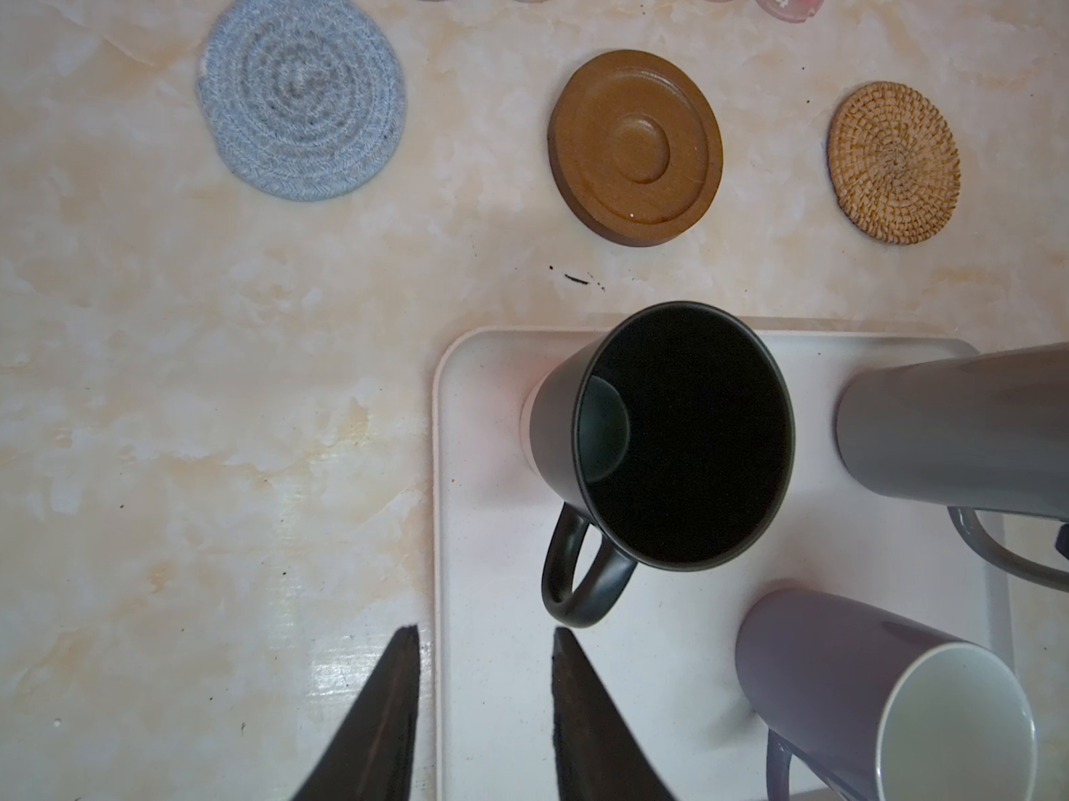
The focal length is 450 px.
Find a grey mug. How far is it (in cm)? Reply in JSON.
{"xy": [932, 693], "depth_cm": 22.4}
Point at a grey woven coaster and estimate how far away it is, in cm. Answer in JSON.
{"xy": [300, 87], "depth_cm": 23.8}
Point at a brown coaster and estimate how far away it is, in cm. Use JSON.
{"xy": [634, 135], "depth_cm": 27.3}
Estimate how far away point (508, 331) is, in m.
0.246
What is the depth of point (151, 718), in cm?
21.4
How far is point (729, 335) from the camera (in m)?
0.170
